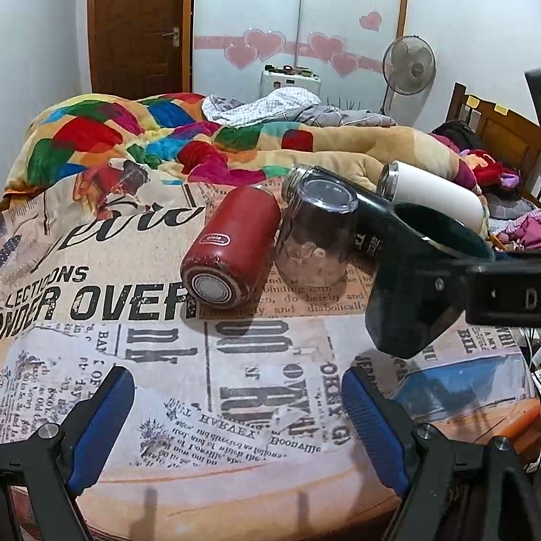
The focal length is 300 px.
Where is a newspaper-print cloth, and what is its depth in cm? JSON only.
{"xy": [238, 466], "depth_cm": 16.8}
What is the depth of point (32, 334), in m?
0.226
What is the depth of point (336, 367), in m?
0.217
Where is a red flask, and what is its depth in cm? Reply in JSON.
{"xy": [222, 269], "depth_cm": 20.8}
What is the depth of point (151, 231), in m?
0.319
